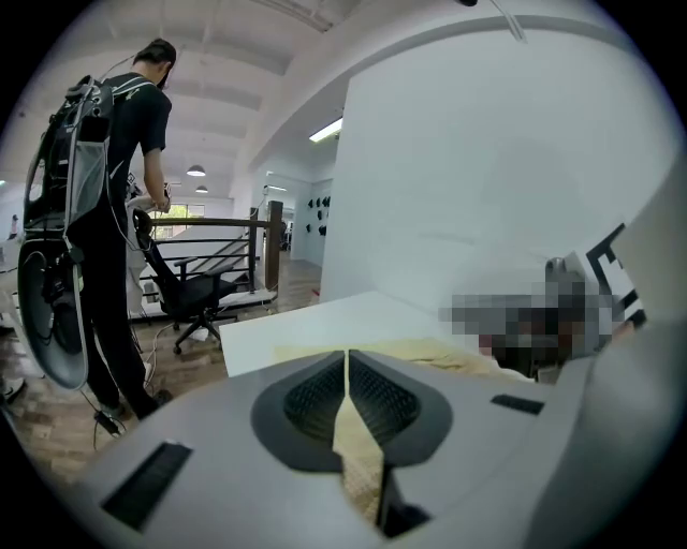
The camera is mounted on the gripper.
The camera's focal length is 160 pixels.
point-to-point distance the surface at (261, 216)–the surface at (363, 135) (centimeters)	275
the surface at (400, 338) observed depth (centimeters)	42
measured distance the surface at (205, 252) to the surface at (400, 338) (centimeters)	218
